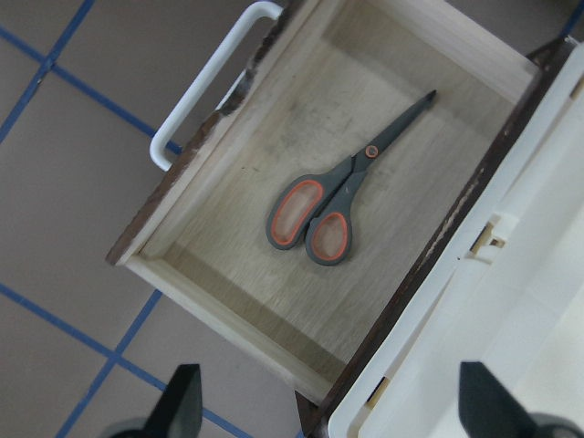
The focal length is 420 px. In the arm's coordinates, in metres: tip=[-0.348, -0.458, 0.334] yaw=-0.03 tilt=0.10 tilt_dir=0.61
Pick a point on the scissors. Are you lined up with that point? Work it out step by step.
Scissors: at (315, 201)
Spot straight below the gripper: (289, 272)
Gap right in the image ≈ 0.023 m
Gap up in the image ≈ 0.065 m
Image right, in the arm's axes = (cos(yaw), sin(yaw)) = (cos(-0.03), sin(-0.03)) = (1.000, -0.030)
Image up, in the arm's axes = (-sin(yaw), cos(yaw)) = (0.030, 1.000)
Move = gap right × image right + gap up × image up = 0.023 × (1.000, -0.030) + 0.065 × (0.030, 1.000) = (0.025, 0.064) m
Goal = tip + move = (-0.348, -0.458) + (0.025, 0.064) = (-0.323, -0.394) m
Distance to move = √(0.025² + 0.064²) = 0.069 m
Lined up (within 0.02 m)? 0.069 ≥ 0.02, so no
